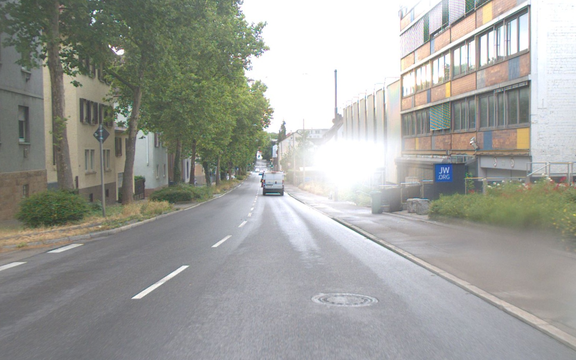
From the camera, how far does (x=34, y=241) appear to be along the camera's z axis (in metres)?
14.5

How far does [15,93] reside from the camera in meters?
27.8

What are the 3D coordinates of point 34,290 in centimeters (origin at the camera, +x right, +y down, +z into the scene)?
(-356, 148, 901)

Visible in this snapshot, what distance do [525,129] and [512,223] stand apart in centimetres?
1661

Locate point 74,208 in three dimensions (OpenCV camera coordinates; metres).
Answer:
(-5.93, 0.74, 17.82)

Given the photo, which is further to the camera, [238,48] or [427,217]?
[238,48]

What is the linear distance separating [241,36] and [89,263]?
30.0 m

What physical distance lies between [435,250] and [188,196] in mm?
28691

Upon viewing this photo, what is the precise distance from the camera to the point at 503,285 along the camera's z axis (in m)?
8.42

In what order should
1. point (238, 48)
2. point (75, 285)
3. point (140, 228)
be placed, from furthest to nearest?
point (238, 48) > point (140, 228) > point (75, 285)

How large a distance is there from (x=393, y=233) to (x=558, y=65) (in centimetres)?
1694

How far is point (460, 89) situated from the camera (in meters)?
39.4

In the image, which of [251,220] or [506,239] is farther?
[251,220]

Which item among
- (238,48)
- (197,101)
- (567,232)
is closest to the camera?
(567,232)

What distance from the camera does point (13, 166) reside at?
90.3ft

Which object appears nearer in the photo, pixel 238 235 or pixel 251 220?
pixel 238 235

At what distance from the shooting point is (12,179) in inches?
1074

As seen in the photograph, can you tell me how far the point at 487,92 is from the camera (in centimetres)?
3493

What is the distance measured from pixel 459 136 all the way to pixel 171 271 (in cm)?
3231

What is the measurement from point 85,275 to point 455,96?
110ft

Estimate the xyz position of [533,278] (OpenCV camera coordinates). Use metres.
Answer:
(3.43, 1.32, 8.81)

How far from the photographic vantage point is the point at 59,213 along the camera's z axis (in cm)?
1759

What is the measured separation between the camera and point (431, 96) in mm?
46425
